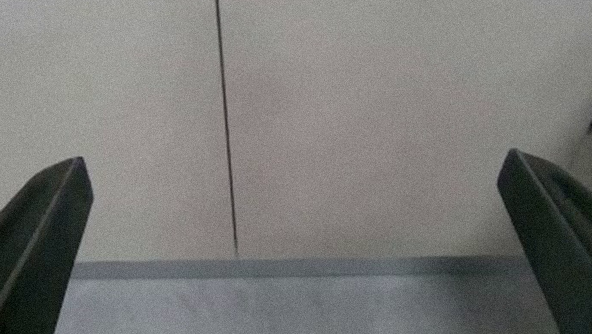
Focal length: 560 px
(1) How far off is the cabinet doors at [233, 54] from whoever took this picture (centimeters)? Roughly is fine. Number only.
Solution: 55
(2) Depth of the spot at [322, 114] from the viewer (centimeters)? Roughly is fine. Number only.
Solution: 61
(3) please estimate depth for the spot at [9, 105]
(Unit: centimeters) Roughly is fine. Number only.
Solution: 57
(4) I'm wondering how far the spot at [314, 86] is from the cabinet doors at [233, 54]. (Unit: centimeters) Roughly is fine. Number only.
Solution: 9
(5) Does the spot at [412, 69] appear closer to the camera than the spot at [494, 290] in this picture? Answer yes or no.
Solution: yes
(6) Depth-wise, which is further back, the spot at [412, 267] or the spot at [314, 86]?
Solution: spot at [412, 267]
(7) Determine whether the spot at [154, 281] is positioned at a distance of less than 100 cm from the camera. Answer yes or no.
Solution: yes
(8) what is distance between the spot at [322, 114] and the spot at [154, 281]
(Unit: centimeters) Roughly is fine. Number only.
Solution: 42
